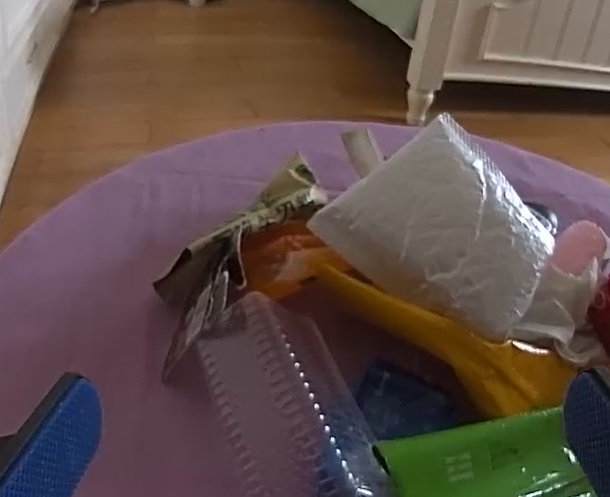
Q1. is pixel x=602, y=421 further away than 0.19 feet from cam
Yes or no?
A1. yes

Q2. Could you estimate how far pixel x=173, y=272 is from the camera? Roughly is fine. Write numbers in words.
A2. one foot

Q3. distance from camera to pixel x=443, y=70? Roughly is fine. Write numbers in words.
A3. five feet

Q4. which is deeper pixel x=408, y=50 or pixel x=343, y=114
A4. pixel x=408, y=50

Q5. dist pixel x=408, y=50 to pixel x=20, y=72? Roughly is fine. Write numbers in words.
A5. five feet

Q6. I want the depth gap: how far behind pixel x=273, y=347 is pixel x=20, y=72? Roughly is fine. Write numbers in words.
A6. four feet

